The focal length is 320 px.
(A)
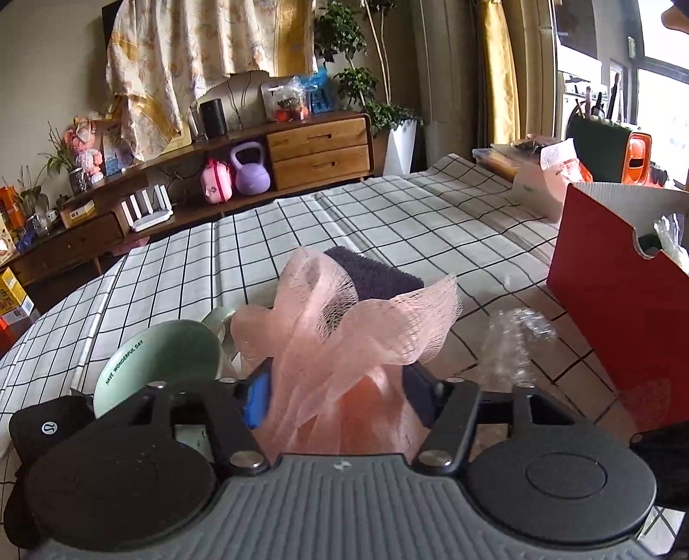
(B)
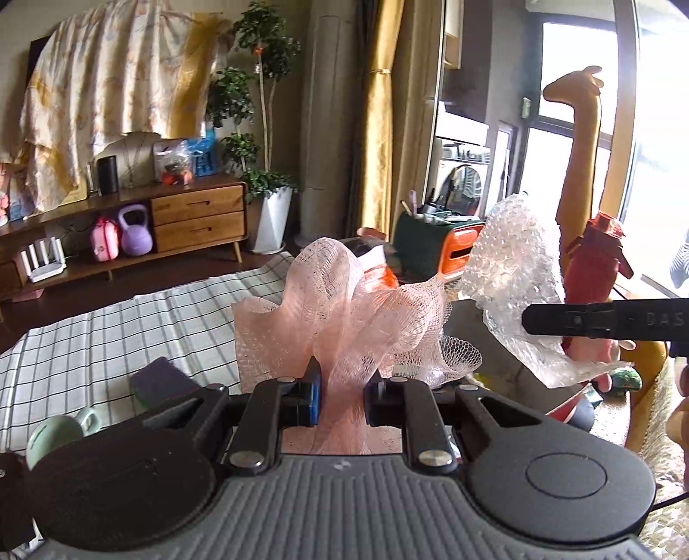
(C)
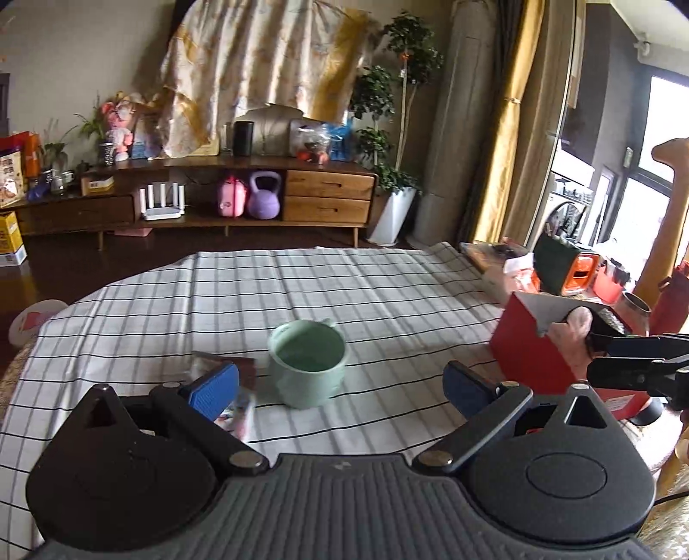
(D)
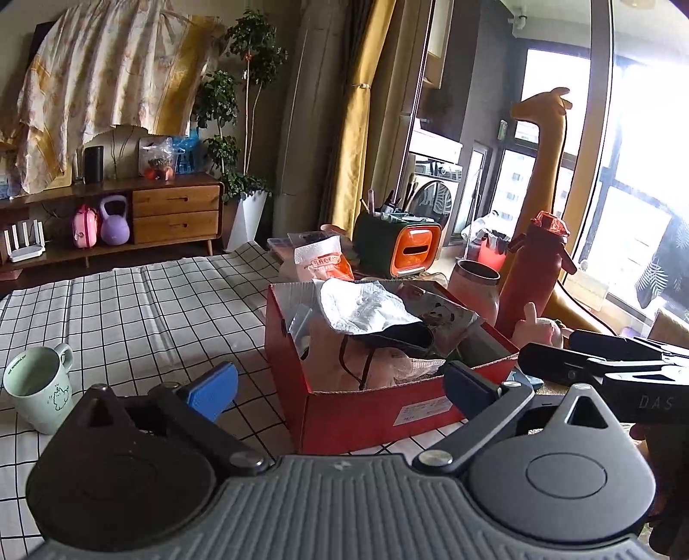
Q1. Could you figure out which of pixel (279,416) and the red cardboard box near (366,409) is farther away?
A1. Pixel (279,416)

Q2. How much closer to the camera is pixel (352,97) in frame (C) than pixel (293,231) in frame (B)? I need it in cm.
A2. 44.3cm

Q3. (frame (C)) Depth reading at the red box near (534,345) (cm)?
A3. Roughly 38.0cm

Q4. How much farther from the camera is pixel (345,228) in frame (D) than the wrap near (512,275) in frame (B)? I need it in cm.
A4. 166.9cm

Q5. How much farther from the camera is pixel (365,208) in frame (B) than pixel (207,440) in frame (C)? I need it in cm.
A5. 166.3cm

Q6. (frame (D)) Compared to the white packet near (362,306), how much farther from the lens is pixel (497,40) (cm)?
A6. Roughly 156.4cm

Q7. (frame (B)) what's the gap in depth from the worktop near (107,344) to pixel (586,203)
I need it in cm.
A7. Roughly 40.6cm

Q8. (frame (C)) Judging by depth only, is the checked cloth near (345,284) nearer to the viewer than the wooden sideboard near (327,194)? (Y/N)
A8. Y

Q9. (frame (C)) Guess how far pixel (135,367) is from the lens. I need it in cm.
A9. Roughly 34.5cm

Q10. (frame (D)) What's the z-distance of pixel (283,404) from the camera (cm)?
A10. Roughly 35.2cm

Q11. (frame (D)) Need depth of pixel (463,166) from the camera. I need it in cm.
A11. Roughly 236.0cm

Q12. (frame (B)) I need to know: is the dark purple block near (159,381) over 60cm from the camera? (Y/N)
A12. N

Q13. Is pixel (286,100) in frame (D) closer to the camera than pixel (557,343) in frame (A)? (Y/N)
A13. N

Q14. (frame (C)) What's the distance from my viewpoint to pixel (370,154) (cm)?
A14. Roughly 183.2cm

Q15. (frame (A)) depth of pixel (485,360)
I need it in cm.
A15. Roughly 20.7cm

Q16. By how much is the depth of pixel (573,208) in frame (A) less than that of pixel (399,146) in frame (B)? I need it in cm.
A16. 143.7cm

